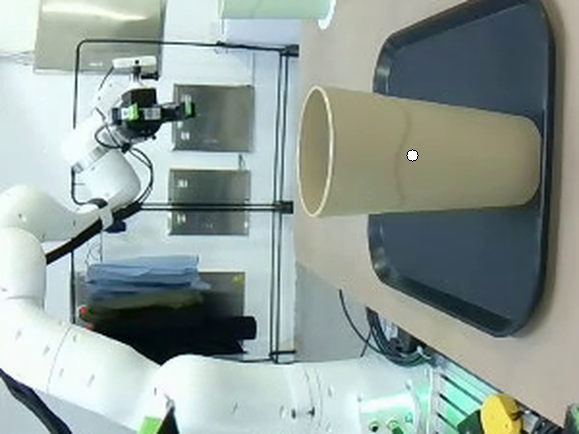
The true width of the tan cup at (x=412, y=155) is 2.8 in.
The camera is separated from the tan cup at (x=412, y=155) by 17.2 in.
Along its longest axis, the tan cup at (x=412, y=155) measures 6.7 in.
